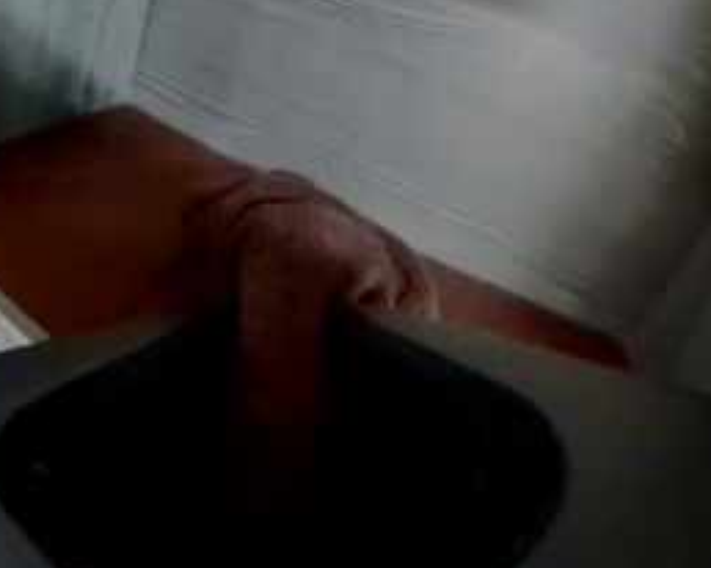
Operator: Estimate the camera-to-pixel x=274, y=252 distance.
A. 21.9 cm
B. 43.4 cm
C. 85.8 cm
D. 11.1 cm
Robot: D. 11.1 cm
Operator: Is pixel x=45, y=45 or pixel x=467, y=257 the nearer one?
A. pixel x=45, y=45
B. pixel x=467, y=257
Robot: A. pixel x=45, y=45
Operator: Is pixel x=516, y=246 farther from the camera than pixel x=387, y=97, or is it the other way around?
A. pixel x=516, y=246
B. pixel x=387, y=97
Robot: A. pixel x=516, y=246
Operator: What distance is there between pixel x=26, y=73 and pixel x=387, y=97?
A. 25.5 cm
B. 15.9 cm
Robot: B. 15.9 cm
